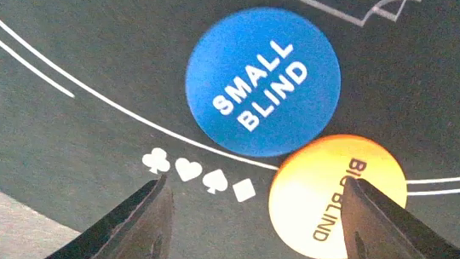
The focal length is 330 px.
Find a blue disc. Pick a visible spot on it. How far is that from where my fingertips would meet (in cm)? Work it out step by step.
Where the fingertips would meet: at (257, 196), depth ~ 9.6 cm
Blue disc: at (264, 82), depth ~ 10.5 cm
Ahead = object depth - fingertip depth = 10.5 - 9.6 = 0.9 cm
Right of the fingertips ~ 0.2 cm
Down from the fingertips ~ -3.3 cm
Distance = sqrt(ahead**2 + right**2 + down**2) = sqrt(0.9**2 + 0.2**2 + (-3.3)**2) = 3.4 cm
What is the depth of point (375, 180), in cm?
11.5
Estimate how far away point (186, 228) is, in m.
0.123
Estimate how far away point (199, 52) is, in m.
0.103
